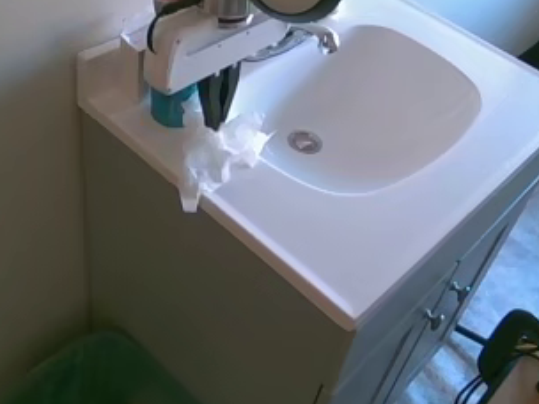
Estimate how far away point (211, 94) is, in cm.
81.0
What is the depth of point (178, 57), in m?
0.721
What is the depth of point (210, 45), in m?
0.750
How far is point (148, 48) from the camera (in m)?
0.722
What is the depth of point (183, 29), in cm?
70.6
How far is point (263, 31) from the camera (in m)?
0.806
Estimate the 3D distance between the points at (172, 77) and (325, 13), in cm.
19.7
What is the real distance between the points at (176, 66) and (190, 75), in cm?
2.8
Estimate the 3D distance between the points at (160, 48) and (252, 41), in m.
0.133
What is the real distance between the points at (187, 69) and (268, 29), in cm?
12.5
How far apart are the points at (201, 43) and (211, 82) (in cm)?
6.8
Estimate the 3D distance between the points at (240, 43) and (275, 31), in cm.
5.9
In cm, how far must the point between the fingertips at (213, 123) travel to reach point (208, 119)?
1.5
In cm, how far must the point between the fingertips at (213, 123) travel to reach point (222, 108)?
3.0
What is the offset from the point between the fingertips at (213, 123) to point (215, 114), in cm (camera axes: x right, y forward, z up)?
0.4, -2.9, 0.9
